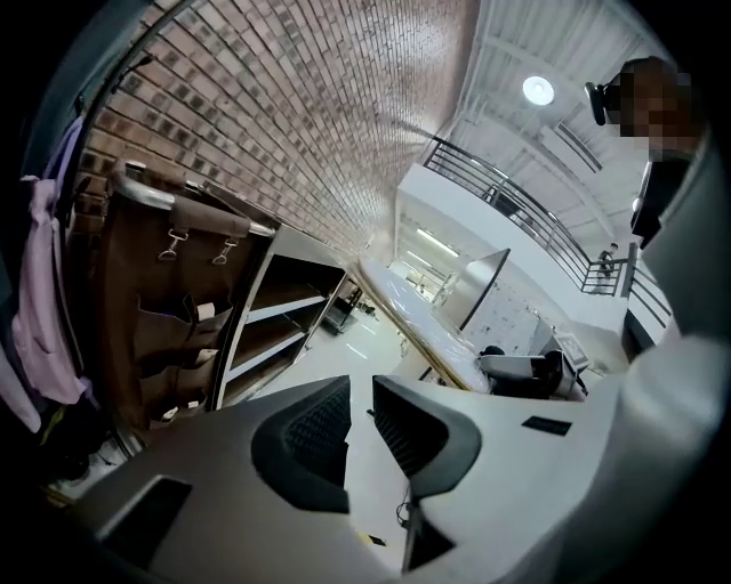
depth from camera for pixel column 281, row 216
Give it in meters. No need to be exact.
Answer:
Looks like 0.99 meters.
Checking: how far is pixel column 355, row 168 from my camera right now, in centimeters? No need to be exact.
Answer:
It's about 136 centimeters away.
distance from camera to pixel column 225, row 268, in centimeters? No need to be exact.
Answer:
Estimated at 31 centimeters.
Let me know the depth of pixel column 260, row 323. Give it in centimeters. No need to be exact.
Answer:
Depth: 94 centimeters.
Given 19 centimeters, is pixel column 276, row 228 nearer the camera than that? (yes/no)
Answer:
no
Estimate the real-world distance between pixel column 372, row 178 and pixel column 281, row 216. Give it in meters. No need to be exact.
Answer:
It's about 1.28 meters.
